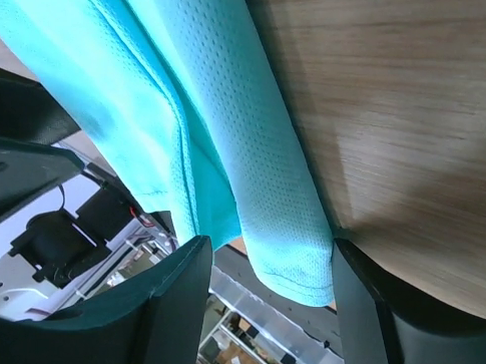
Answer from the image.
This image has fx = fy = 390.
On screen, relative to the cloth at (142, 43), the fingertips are lower.
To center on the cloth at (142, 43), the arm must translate left.
